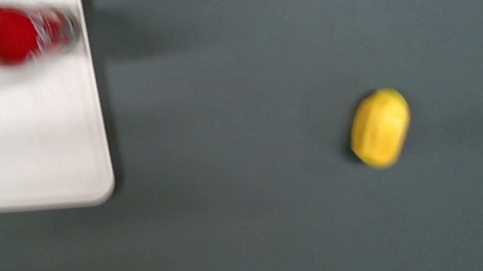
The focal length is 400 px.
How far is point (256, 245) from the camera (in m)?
0.496
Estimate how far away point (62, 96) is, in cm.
43.9
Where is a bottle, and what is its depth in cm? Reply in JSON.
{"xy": [8, 36], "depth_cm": 29.8}
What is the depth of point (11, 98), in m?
0.441
